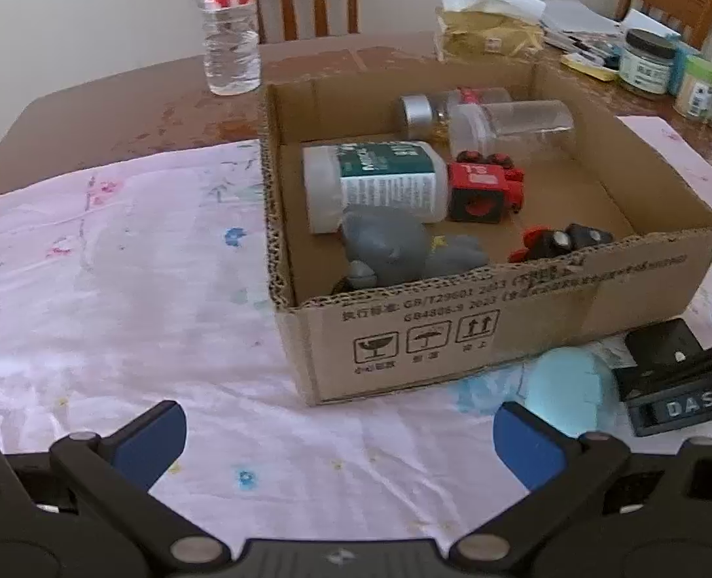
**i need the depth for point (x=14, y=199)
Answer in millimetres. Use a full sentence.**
In this image, the depth of point (x=14, y=199) is roughly 376 mm.

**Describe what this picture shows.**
A gripper faces an open box holding containers and small toys, set on a table partly covered by a floral cloth, with other household items around it.

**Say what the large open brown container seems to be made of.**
Corrugated cardboard

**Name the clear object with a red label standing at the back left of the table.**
A plastic bottle

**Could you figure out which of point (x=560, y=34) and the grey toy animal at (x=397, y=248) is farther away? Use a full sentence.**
Comparing how far point (x=560, y=34) and the grey toy animal at (x=397, y=248) are from the camera, the farther is point (x=560, y=34).

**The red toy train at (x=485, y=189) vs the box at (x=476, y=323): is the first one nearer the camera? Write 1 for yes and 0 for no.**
0

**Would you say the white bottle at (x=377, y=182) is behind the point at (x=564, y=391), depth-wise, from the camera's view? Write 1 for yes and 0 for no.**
1

